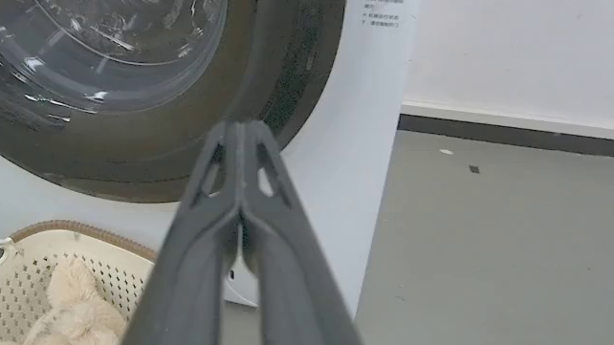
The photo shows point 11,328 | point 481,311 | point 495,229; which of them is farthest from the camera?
point 495,229

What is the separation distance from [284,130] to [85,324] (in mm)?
297

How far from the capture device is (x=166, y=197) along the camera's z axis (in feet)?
1.59

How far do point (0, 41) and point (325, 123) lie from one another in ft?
1.19

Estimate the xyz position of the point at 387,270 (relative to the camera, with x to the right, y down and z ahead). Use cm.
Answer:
(12.0, 14.8, 77.0)

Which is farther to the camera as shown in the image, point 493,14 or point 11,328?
point 493,14

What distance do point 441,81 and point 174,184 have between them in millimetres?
653

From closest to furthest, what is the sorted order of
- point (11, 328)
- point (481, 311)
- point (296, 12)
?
point (296, 12)
point (11, 328)
point (481, 311)

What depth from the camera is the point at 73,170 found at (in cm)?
49.4

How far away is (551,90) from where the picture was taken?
940 mm

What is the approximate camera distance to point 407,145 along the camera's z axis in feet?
3.35

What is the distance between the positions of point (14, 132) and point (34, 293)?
23.3 cm

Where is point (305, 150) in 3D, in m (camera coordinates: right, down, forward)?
(-0.002, -0.022, 0.474)

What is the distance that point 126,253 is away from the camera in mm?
568

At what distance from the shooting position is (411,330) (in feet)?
2.28

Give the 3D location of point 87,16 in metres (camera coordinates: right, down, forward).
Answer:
(-0.234, -0.165, 0.459)

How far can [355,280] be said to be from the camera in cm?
58.7

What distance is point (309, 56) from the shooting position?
36.3cm

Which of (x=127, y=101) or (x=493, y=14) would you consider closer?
(x=127, y=101)

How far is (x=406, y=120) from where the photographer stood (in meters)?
1.01

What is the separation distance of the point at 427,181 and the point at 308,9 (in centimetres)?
65.1

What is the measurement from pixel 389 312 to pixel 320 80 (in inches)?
17.59

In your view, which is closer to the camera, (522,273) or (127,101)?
(127,101)
